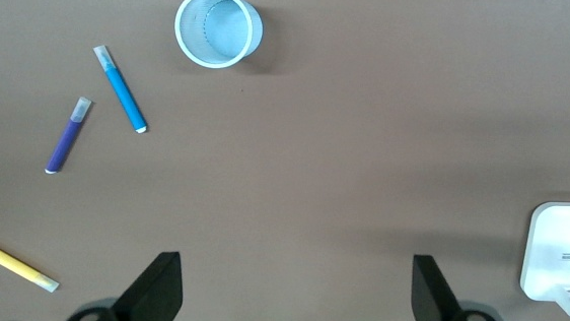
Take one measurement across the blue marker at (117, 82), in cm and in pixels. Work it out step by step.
True size ≈ 13.4 cm
Edges: (98, 45), (142, 131)
Size in pixels = √((142 − 98)² + (131 − 45)²) = 97 px
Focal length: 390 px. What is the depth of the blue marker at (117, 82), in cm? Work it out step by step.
Depth = focal length × true size / size in pixels = 390 × 13.4 / 97 = 53.9 cm
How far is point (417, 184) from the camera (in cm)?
59.9
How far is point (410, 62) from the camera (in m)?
0.556
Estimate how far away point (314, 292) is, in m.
0.645
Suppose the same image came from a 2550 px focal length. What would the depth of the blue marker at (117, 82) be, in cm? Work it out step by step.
Depth = focal length × true size / size in pixels = 2550 × 13.4 / 97 = 352.3 cm
